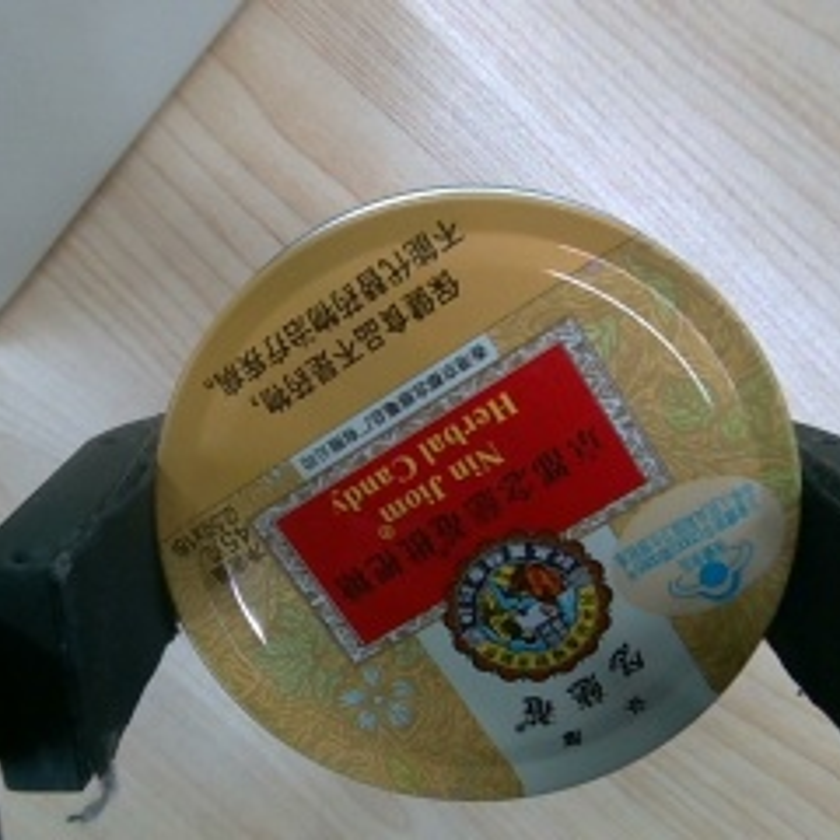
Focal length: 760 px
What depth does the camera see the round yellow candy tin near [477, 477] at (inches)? 3.0
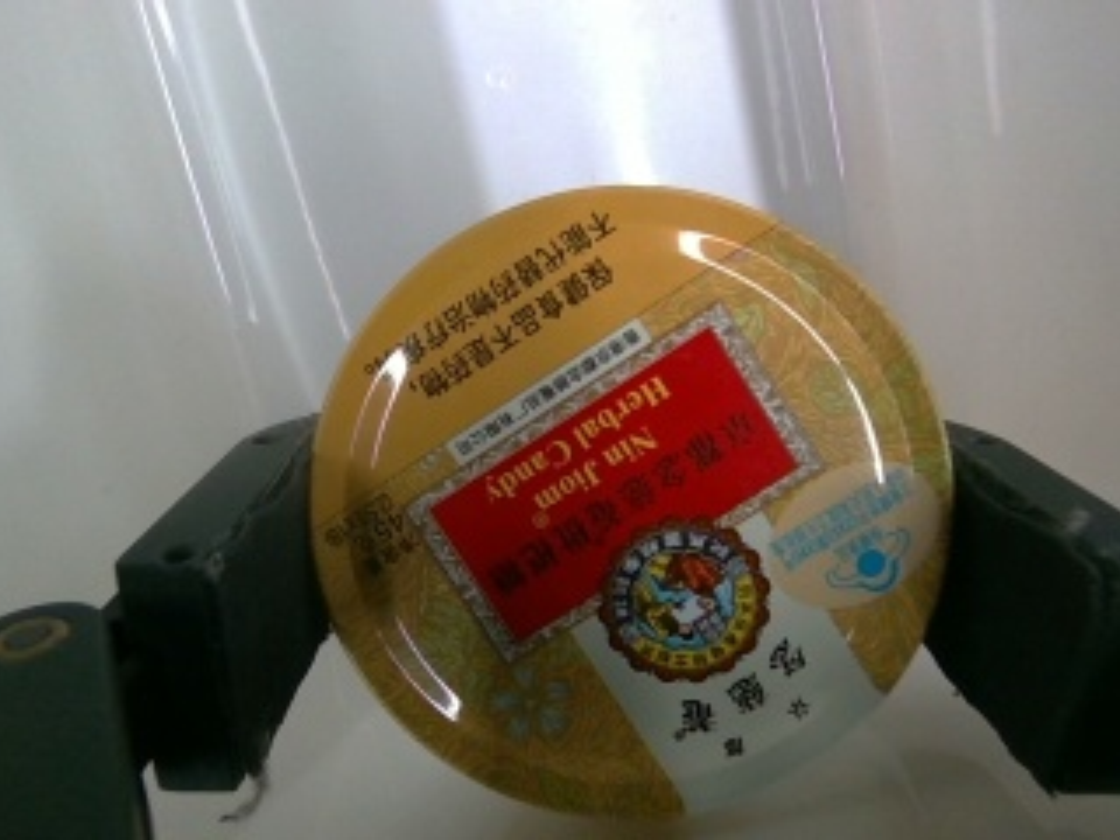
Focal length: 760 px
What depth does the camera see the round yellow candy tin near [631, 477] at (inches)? 3.1
